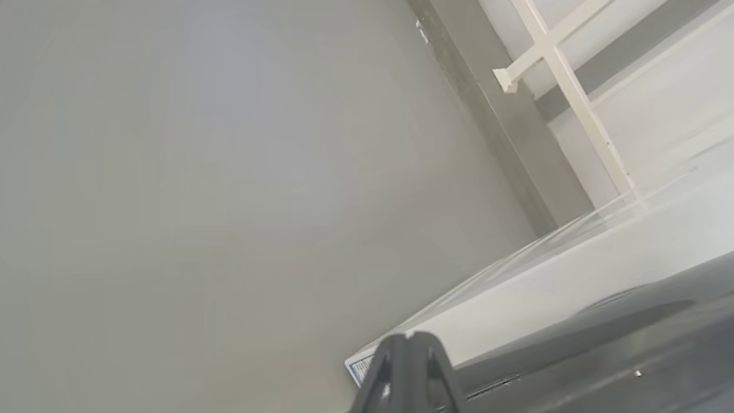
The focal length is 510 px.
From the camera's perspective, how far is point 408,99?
1084 mm

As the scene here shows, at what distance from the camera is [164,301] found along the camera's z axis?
2.105ft

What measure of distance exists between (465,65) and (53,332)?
888mm

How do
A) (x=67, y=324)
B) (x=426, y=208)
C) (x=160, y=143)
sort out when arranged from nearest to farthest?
(x=67, y=324) < (x=160, y=143) < (x=426, y=208)

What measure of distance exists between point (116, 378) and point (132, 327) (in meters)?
0.061

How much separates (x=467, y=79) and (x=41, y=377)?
0.919 metres

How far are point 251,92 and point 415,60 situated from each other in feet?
1.444

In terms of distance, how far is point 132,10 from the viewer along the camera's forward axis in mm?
831

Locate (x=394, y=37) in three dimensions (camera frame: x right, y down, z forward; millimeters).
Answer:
(66, -373, 1156)

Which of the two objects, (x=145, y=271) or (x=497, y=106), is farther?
(x=497, y=106)

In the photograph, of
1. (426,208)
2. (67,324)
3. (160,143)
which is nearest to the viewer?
(67,324)

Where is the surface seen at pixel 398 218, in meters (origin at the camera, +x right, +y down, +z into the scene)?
(0.060, 0.023, 0.917)

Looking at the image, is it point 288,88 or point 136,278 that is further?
point 288,88

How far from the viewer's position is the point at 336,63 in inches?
39.65

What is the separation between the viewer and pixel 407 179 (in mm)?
973

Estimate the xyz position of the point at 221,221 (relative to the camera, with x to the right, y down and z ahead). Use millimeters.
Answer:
(-201, 23, 736)

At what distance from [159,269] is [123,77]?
0.294 m

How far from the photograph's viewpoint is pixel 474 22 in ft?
3.888

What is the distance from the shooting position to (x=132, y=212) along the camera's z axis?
674mm

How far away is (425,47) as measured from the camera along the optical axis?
47.52 inches

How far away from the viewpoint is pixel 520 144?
1.073m

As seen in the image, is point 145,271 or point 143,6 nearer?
point 145,271

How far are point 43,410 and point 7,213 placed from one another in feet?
0.728
